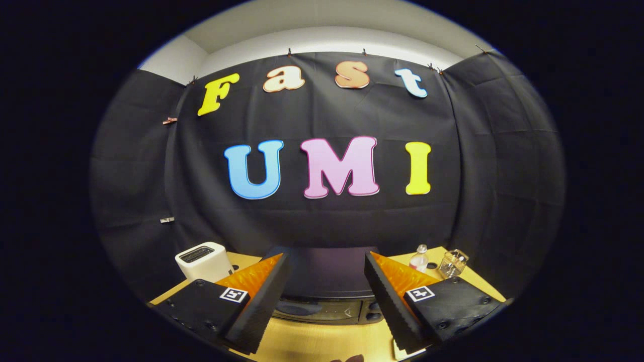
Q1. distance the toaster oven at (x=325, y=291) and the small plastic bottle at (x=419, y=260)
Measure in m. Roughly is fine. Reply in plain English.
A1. As the crow flies, the toaster oven at (x=325, y=291) to the small plastic bottle at (x=419, y=260) is 0.31 m.

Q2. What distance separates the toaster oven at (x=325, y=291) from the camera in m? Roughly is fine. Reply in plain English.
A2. The depth of the toaster oven at (x=325, y=291) is 0.27 m.

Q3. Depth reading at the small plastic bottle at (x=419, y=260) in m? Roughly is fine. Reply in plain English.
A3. Looking through the camera, the small plastic bottle at (x=419, y=260) is about 0.40 m away.

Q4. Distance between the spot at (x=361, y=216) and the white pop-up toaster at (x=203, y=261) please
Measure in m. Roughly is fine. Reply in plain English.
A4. The actual distance between the spot at (x=361, y=216) and the white pop-up toaster at (x=203, y=261) is close to 0.72 m.

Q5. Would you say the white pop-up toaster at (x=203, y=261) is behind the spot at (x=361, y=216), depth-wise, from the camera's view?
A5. no

